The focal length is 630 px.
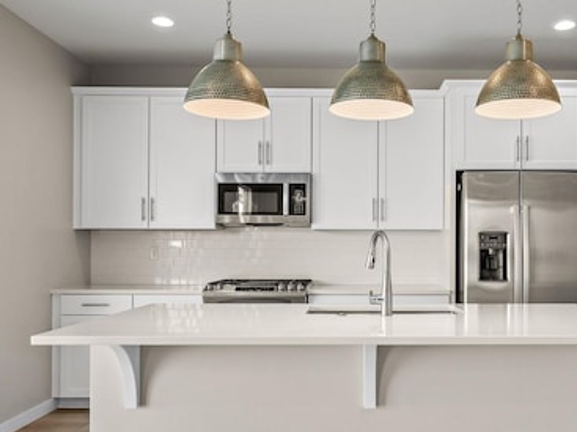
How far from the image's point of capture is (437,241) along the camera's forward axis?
492 centimetres

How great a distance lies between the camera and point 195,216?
4.87m

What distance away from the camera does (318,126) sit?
4.75 metres

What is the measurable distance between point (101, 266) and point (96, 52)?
5.37ft

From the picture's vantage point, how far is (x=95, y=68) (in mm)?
5336

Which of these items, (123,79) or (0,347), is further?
(123,79)

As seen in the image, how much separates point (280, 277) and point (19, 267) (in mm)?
1830

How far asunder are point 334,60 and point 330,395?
3091mm

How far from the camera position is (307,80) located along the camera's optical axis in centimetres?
512

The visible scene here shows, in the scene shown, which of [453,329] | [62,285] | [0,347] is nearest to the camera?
[453,329]

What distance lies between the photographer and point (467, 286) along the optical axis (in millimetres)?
4205

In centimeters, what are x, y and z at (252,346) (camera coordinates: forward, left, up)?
(247, 14, -51)

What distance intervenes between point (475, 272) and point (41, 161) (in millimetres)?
3042

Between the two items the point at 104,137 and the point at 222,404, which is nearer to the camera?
the point at 222,404

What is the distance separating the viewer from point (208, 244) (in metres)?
5.14

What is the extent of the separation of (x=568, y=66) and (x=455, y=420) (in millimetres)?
3483

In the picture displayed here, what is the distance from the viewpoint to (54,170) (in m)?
4.70

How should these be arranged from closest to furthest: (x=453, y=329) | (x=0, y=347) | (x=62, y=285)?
(x=453, y=329) → (x=0, y=347) → (x=62, y=285)

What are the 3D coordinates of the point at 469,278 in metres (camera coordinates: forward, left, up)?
(4.21, -1.24, -0.43)

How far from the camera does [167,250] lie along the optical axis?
516 centimetres

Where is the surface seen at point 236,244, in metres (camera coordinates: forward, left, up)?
(5.10, 0.40, -0.23)

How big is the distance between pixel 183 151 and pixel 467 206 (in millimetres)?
2139

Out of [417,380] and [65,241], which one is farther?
[65,241]
